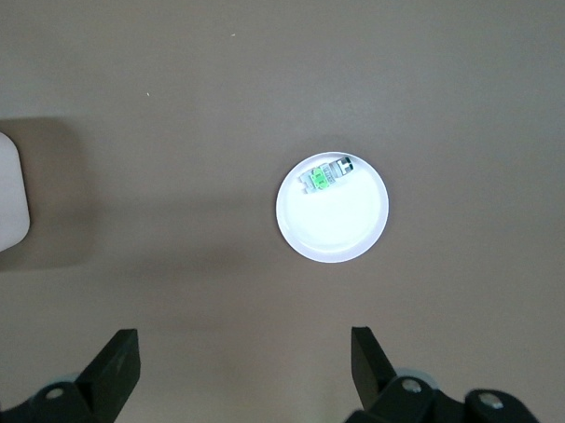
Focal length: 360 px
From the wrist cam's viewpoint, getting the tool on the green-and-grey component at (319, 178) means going up.
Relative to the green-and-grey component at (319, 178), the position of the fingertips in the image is lower.
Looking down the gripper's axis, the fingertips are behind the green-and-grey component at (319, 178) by 0.42 meters.
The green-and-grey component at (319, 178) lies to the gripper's right.
